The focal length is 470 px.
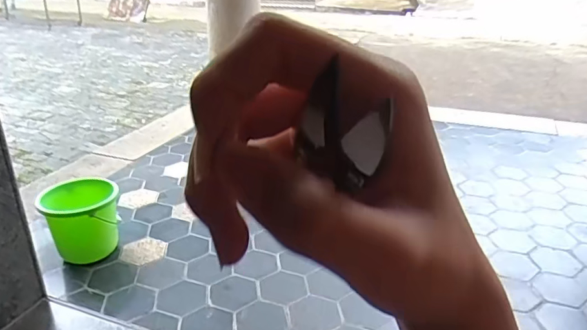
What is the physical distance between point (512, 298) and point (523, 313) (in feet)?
0.16

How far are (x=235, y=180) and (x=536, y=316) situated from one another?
1.43 meters

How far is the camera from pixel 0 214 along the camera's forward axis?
1013mm

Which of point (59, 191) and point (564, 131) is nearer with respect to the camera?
point (59, 191)

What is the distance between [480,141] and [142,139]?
177.2 centimetres

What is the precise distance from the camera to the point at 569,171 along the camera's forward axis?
217.3 cm

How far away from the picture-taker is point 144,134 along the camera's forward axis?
101.43 inches

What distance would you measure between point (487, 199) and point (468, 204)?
4.46 inches

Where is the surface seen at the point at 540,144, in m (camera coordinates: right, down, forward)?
(1.286, -0.106, 2.467)

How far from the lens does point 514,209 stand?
1.83 m

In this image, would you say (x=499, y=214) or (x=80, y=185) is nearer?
(x=80, y=185)

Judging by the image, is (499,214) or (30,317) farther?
(499,214)

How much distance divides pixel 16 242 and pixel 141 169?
3.603ft

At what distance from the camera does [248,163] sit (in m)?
0.11

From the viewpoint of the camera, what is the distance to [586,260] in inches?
60.69

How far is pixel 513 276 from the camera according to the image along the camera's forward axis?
1469 mm

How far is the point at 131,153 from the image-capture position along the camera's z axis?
2.32m

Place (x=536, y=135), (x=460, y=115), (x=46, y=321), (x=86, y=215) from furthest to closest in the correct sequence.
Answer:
(x=460, y=115) > (x=536, y=135) > (x=86, y=215) > (x=46, y=321)

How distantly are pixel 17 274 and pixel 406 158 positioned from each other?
119.1cm

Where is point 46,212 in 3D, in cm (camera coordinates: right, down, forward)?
(-71.2, 13.7, 136.9)

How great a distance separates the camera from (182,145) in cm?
238.8

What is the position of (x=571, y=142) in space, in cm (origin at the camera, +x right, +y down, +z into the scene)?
(146.1, -12.0, 249.1)

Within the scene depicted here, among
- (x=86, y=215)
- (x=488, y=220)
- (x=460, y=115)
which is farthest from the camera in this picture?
(x=460, y=115)
